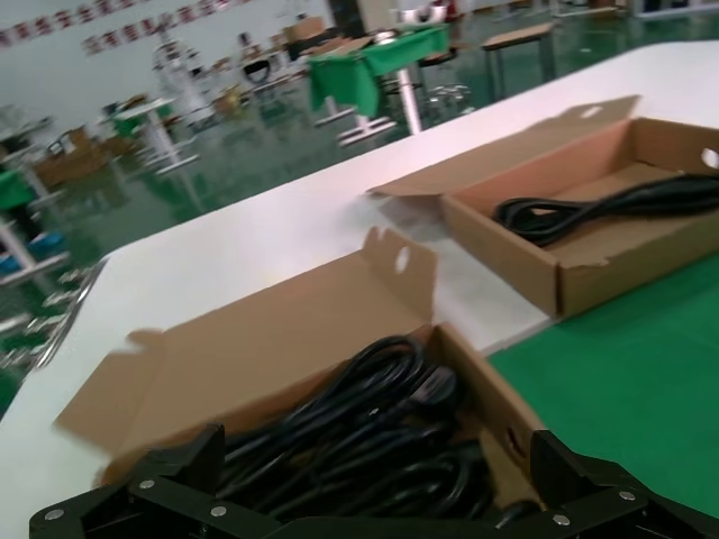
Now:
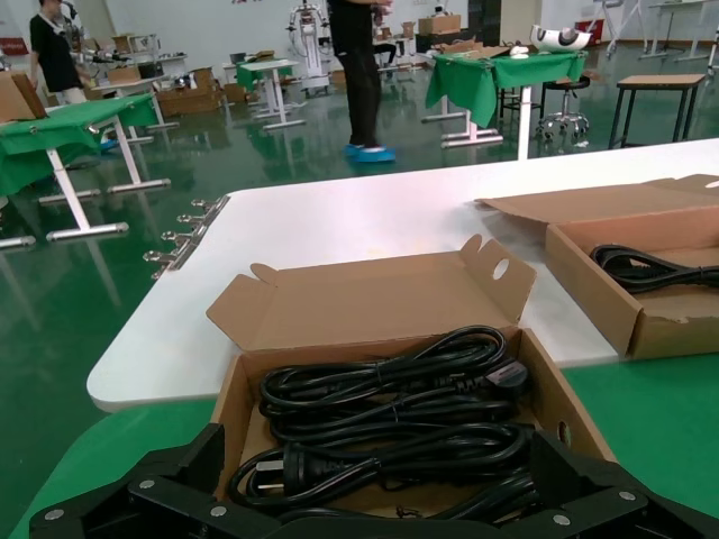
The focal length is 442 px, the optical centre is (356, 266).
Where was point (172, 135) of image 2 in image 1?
[62, 205]
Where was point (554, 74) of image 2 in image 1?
[422, 51]
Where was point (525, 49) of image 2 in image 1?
[389, 34]
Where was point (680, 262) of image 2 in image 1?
[581, 198]
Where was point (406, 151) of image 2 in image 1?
[306, 159]
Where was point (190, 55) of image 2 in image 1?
[58, 118]
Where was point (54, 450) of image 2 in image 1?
out of view
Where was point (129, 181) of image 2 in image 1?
[22, 267]
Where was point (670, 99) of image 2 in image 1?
[531, 51]
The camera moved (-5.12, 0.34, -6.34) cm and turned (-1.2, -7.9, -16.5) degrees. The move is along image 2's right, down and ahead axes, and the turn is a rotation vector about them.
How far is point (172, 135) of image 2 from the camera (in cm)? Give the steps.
In image 1: (62, 205)
Lens distortion: small
With the camera's turn undone = (62, 205) rotated by (1.2, 7.9, 16.5) degrees = (169, 133)
Shift in x = 169 - 172 = -3 px, too small to triangulate
Depth ≈ 566.0 cm
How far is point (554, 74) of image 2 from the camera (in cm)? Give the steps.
In image 1: (422, 51)
Lens distortion: small
With the camera's turn undone = (422, 51) rotated by (1.2, 7.9, 16.5) degrees = (550, 69)
Shift in y = 69 - 74 = -5 px, too small to triangulate
Depth ≈ 272.4 cm
